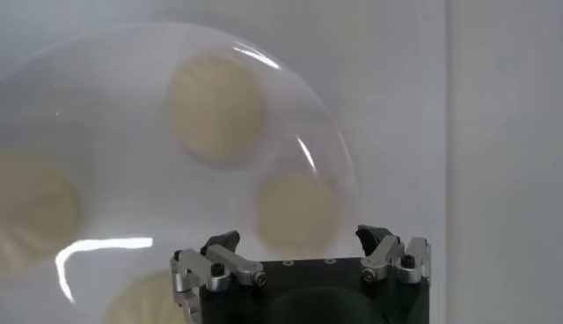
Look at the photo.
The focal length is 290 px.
- Estimate how far from the lens the point at (351, 127) is. (in centimeters) Just the number.
= 32.1
- Where along the depth axis is the point at (173, 35), counting from the camera? (in centimeters) Just the number.
= 24.1
- How much distance lies between the point at (94, 37) and the point at (351, 127), point to point? (in centimeters) Just the number.
= 24.8
